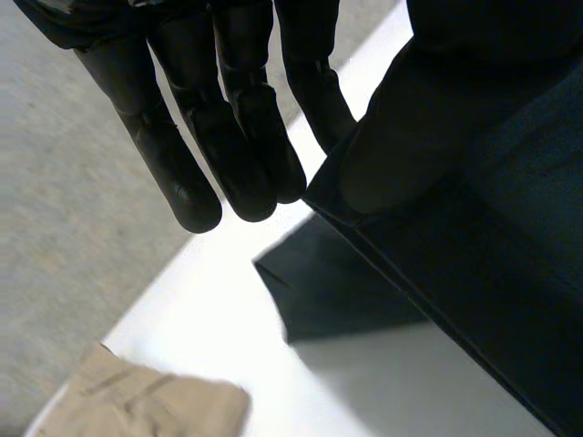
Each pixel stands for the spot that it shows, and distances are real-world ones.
est. distance the spot at pixel [212, 423] to the spot at pixel [29, 140]: 0.515 meters
est. distance the spot at pixel [363, 66] to the spot at pixel [48, 244]: 0.609 meters
est. distance the spot at pixel [221, 269] to the spot at pixel [234, 371]: 0.178 meters
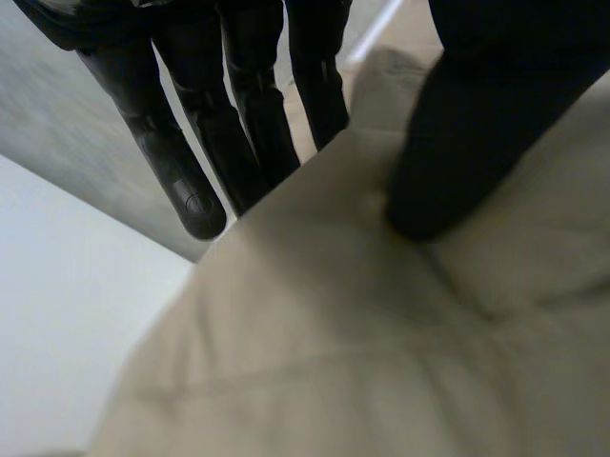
est. distance the spot at pixel [61, 128] to the spot at pixel [126, 290]: 0.217 meters
est. distance the spot at pixel [132, 172] to the spot at pixel [94, 97]: 0.099 meters
est. distance the spot at pixel [116, 233] to the spot at pixel [31, 156]: 0.135 meters
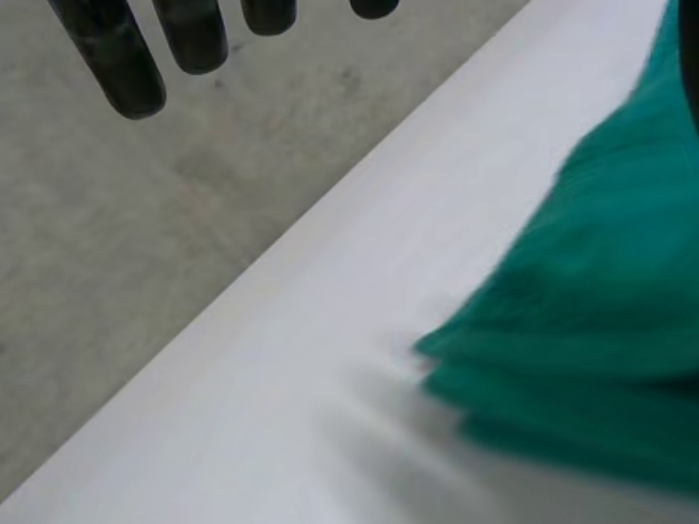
est. distance the spot at pixel [149, 322] to the spot at pixel [196, 386]: 0.191 meters
est. distance the spot at pixel [481, 176] to the spot at pixel [389, 503]: 0.232 meters
est. distance the spot at pixel [624, 12] to the spot at pixel [469, 403]: 0.366 meters
